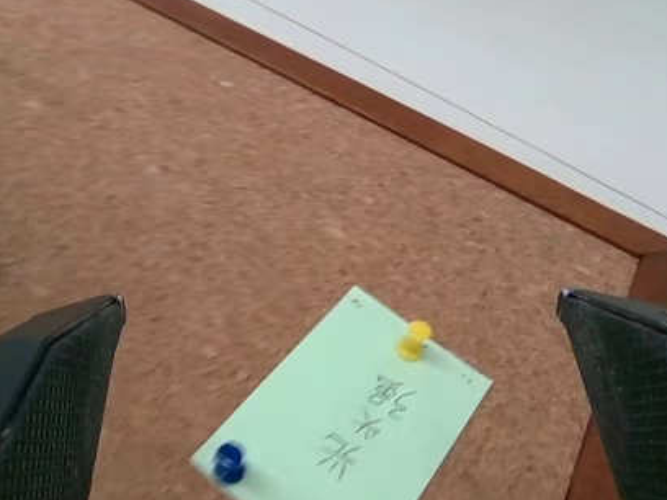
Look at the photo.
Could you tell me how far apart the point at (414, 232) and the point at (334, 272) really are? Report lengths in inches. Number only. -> 1.4
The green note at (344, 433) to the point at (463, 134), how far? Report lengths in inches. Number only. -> 5.6
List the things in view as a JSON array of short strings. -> ["cork board", "wooden frame", "white surface", "pale green note", "yellow push pin", "blue push pin", "gripper fingers"]
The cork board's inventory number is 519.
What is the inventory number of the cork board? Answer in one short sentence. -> The cork board's inventory number is 519.
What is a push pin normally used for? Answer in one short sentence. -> It is used to fasten paper to a board.
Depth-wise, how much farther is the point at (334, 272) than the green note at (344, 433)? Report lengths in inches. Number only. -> 1.4
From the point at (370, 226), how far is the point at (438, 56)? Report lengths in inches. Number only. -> 5.2
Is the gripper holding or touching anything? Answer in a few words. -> No, nothing.
